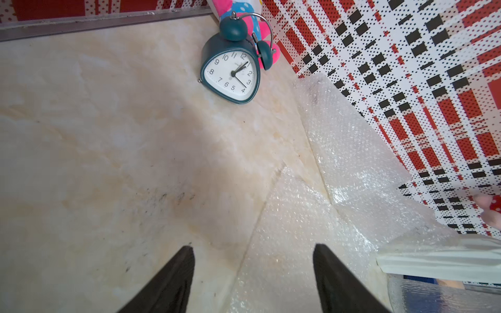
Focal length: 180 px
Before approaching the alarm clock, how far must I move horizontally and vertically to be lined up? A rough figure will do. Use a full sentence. For a straight-on approach to the alarm clock, shift the end effector 1 inch to the left and 4 inches up.
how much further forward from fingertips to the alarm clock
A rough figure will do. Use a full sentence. Along where the gripper points, the separation between its tips and the alarm clock is 7 inches.
